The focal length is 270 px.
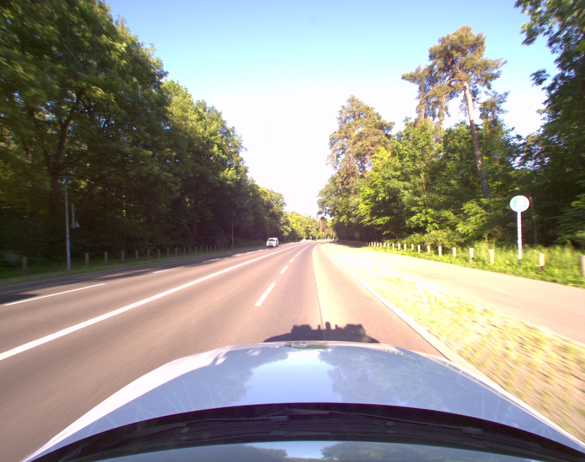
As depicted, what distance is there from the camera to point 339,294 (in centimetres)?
725

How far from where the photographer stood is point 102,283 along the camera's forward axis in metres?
9.68

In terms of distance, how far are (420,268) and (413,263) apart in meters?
2.37

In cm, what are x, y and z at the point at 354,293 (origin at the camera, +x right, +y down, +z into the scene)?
(171, 171, 733)

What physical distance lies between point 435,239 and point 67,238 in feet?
84.7

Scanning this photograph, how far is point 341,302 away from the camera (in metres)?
6.27

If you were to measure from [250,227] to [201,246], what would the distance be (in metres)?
21.4

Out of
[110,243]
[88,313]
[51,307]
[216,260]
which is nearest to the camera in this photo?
[88,313]

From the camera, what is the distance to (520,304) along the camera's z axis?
5.59 m

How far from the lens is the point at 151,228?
28260 mm

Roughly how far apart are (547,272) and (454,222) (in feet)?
36.7

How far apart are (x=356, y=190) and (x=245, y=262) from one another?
30.2 m

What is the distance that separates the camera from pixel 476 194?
90.0 feet

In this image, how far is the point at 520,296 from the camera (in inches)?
251

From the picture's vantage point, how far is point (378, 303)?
6.24m

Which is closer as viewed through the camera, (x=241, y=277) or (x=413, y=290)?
(x=413, y=290)

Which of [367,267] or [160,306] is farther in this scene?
[367,267]

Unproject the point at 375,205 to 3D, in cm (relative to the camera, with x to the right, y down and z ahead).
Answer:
(934, -277, 3003)

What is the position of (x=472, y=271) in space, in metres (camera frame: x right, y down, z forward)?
(7.50, 1.65, 10.88)

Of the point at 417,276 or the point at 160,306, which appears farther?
the point at 417,276

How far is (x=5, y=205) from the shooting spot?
91.8 ft

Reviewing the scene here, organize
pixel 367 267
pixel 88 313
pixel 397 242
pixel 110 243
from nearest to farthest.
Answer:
pixel 88 313 < pixel 367 267 < pixel 110 243 < pixel 397 242

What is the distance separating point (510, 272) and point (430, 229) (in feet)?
35.7
